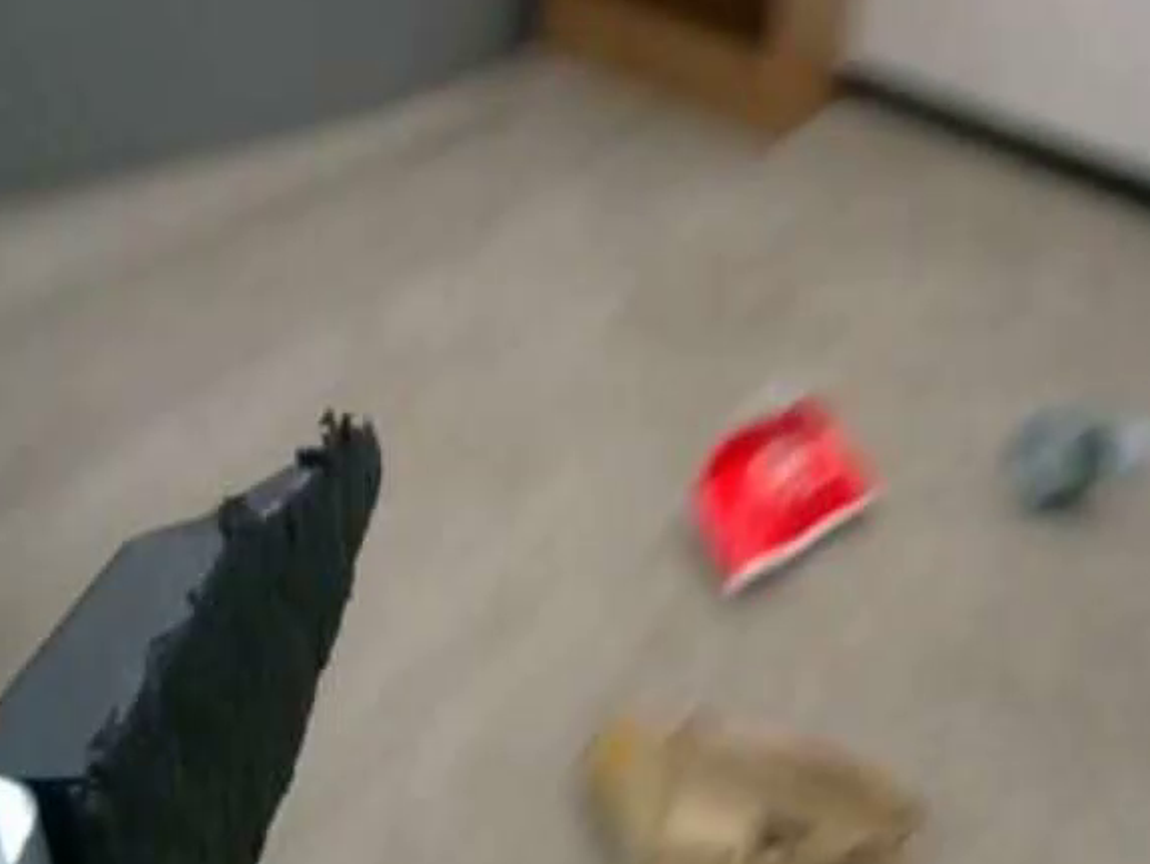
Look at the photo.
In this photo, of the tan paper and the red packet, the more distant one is the red packet.
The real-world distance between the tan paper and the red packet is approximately 10.2 in.
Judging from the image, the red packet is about 5.9 in long.
